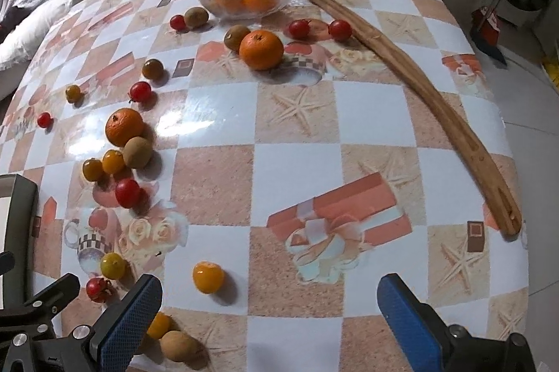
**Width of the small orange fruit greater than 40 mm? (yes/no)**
no

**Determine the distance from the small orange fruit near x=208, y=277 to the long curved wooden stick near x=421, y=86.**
About 231 mm.

